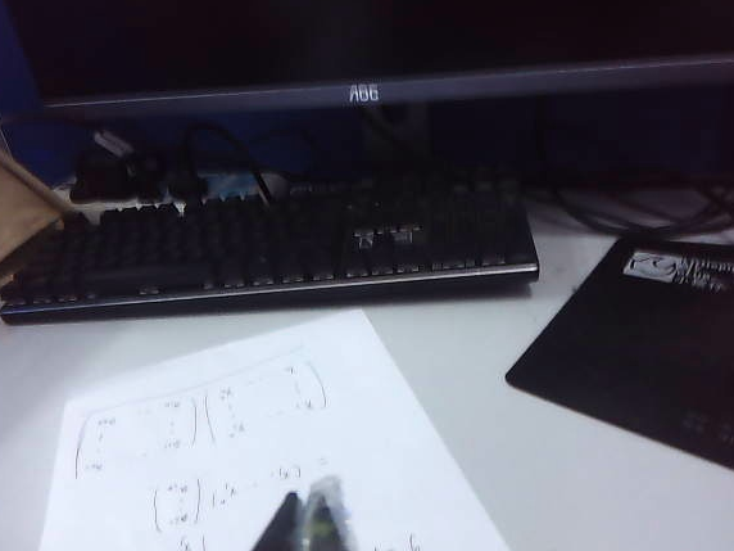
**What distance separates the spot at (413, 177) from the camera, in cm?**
Roughly 51.2 cm

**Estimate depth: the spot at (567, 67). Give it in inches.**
Roughly 15.9 in

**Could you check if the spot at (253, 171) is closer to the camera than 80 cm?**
Yes

